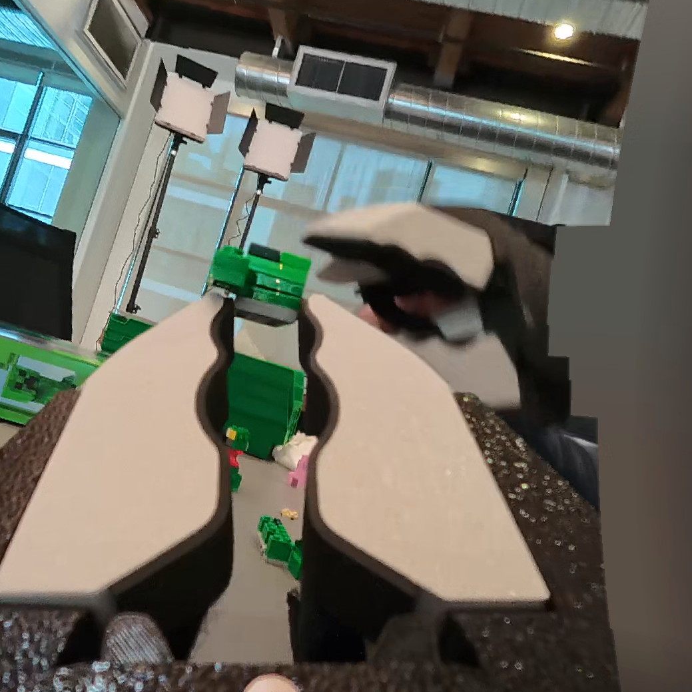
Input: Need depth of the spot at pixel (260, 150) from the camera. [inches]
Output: Roughly 89.7 in from the viewpoint.
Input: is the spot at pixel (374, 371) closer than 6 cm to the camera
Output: no
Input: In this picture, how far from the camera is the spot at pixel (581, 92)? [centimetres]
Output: Roughly 407.5 cm.
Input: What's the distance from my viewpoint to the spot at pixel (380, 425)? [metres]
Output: Roughly 0.090 m.
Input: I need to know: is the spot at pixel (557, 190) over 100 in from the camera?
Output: yes
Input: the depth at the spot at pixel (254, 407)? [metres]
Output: It's about 0.713 m away.
